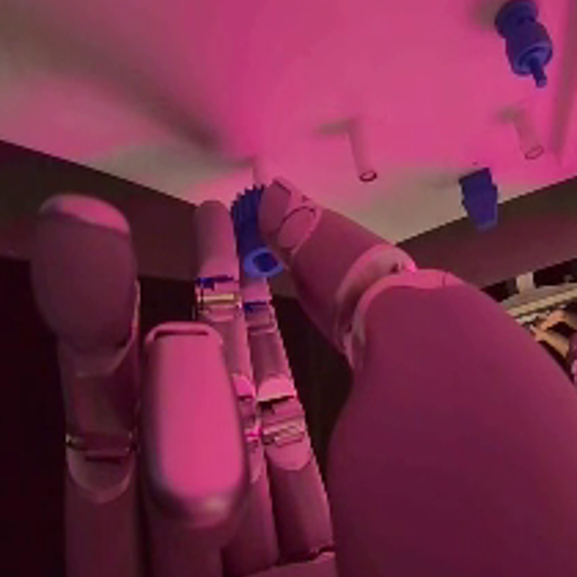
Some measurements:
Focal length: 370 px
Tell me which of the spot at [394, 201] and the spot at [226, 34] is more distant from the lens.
The spot at [394, 201], by depth.
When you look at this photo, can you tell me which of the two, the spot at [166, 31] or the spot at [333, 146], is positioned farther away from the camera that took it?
the spot at [333, 146]
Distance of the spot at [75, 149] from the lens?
11.5 centimetres or so.
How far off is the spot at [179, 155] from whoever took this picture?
Maybe 13.5 centimetres.
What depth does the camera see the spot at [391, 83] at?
I'd say 11.9 centimetres.
